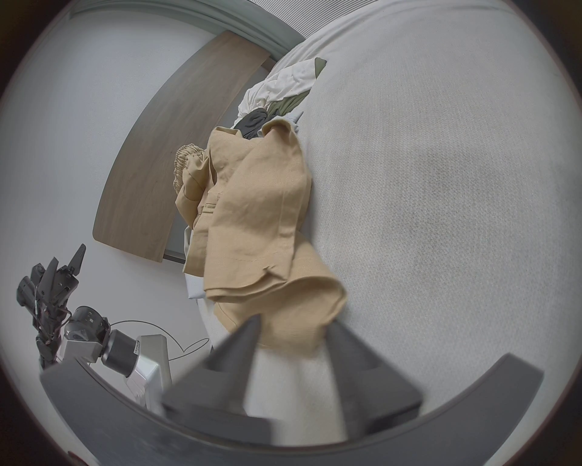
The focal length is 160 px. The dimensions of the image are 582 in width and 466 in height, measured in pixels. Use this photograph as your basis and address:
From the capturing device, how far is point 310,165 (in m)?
0.16

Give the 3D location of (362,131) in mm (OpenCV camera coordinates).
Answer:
(67, -94, 121)

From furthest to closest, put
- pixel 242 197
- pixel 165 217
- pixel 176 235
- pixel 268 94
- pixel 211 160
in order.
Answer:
pixel 176 235, pixel 165 217, pixel 268 94, pixel 211 160, pixel 242 197

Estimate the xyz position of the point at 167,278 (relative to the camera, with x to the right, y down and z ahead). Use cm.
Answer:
(-68.9, 24.7, 72.7)

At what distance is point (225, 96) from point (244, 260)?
1018 mm

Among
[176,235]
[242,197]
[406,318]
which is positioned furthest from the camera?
[176,235]

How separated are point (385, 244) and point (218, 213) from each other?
109 millimetres

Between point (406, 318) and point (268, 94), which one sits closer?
point (406, 318)

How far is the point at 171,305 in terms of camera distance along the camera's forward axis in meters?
0.74

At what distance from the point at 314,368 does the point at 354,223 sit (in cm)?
10.8

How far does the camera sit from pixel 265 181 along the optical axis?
4.28 inches

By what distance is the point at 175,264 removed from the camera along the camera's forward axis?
75.1 centimetres

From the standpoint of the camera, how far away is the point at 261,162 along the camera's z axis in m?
0.12

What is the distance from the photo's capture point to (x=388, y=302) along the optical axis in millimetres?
74

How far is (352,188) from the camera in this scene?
114 mm

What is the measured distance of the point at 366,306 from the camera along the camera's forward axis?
0.268 feet

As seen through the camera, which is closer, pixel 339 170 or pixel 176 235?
pixel 339 170

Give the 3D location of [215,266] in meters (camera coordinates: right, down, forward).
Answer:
(-0.045, 0.020, 0.089)

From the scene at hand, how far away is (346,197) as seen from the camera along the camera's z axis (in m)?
0.12

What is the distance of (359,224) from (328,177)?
2.25 inches

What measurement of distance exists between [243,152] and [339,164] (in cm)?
11.4

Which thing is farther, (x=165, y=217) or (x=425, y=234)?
(x=165, y=217)

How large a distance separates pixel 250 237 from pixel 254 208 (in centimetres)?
2.0
